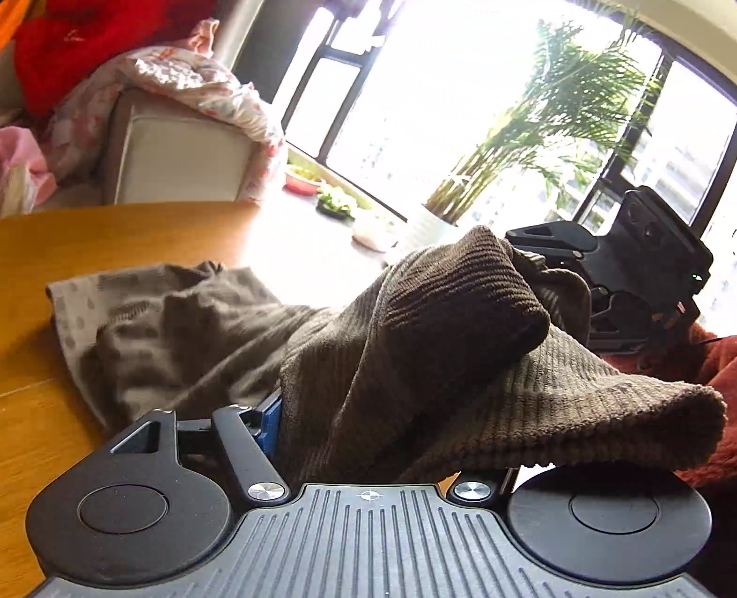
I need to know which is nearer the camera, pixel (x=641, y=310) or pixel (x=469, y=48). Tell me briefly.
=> Pixel (x=641, y=310), I think.
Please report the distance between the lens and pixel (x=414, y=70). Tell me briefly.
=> Looks like 2.22 meters.
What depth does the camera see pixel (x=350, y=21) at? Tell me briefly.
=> I'd say 2.14 meters.
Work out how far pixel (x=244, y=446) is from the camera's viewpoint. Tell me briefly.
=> The camera is 0.08 meters from pixel (x=244, y=446).
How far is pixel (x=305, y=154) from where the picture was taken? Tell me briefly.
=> The camera is 2.83 meters from pixel (x=305, y=154).
